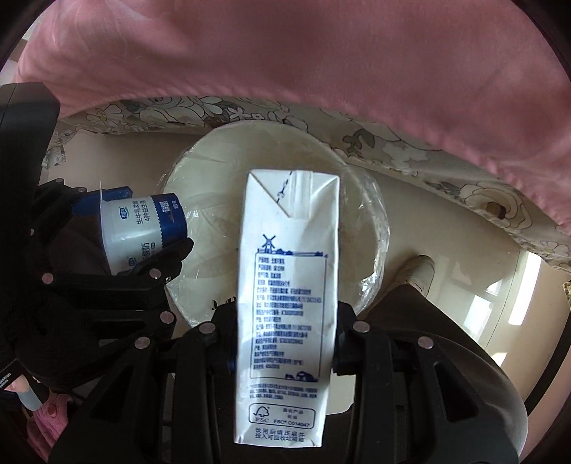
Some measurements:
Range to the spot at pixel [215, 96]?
0.170 m
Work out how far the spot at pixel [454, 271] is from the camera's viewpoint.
0.409 m
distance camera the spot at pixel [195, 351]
0.063 m
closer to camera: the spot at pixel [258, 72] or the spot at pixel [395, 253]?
the spot at pixel [258, 72]
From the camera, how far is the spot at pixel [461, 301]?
0.406 m
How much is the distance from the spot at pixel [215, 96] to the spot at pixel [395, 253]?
0.450 m
